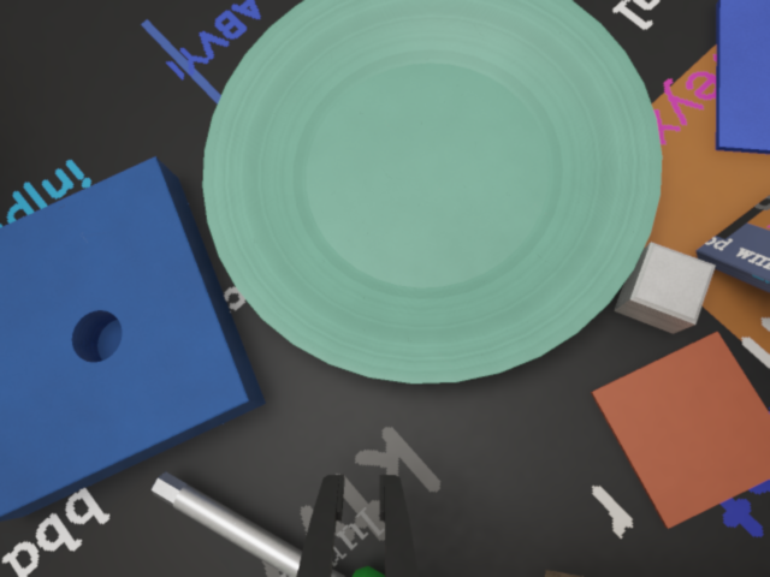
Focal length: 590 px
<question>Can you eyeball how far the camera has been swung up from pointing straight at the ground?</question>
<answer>15 degrees</answer>
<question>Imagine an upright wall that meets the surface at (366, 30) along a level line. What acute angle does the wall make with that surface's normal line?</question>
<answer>22 degrees</answer>
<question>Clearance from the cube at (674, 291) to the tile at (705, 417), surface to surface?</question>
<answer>6 mm</answer>
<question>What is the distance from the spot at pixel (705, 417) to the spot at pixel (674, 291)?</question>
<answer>48 mm</answer>
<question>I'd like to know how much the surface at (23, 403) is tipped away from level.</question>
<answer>0 degrees</answer>
